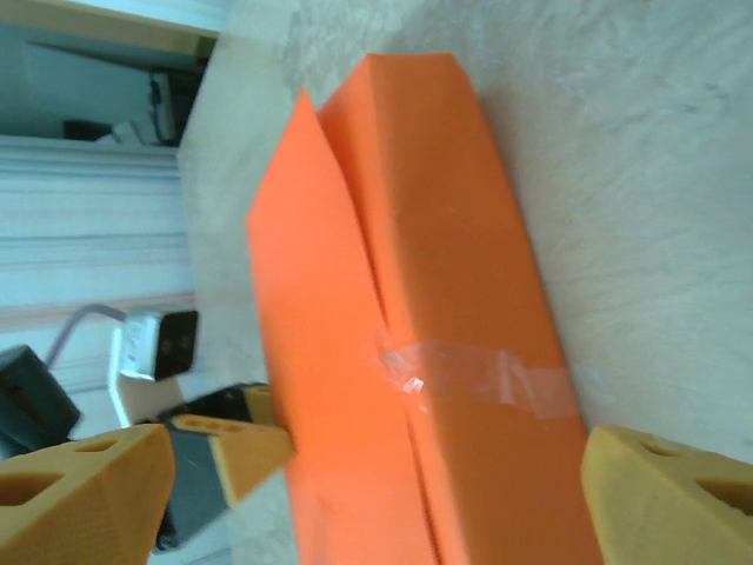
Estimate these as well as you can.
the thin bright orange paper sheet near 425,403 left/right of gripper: right
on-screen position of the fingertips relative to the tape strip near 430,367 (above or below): below
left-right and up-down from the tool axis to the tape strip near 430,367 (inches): 0.7 to the right, 0.8 down
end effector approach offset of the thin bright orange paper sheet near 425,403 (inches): 1.8
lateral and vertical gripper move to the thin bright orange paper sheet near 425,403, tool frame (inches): 0.6 to the right, 1.1 down
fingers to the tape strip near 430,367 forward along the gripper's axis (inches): 2.1
